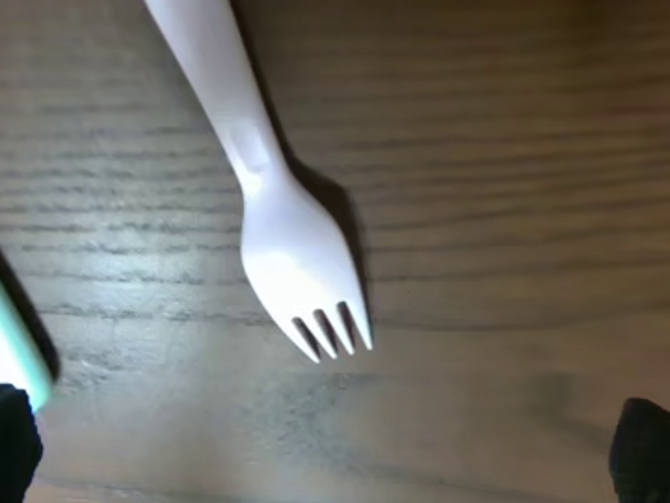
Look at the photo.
is the spot at [125, 461] further away than 0.3 meters from cam

No.

Which one's further back, the spot at [283, 408] or the spot at [309, 36]? Answer in a sentence.

Of the pair the spot at [283, 408] and the spot at [309, 36], the one farther out is the spot at [283, 408].

How far does the camera sit from the spot at [138, 472]? Roughly is fine. Answer in a sentence.

The spot at [138, 472] has a depth from the camera of 0.19 meters.

How far away does the spot at [103, 304] sit from the point where this was shot? Roughly is fine. Answer in a sentence.

From where the picture was taken, the spot at [103, 304] is about 0.16 meters away.

distance from the spot at [103, 304] to the spot at [285, 159]? Roughly is fine. Answer in a sentence.

The actual distance between the spot at [103, 304] and the spot at [285, 159] is close to 0.07 meters.

Based on this photo, what's the distance between the spot at [138, 472] and the spot at [166, 116]? Roughly is fine. Answer in a sentence.

The vector from the spot at [138, 472] to the spot at [166, 116] has a length of 0.12 meters.

From the camera, how far is the spot at [285, 159]? Roughly is fine. Answer in a sentence.

The spot at [285, 159] has a depth from the camera of 0.15 meters.

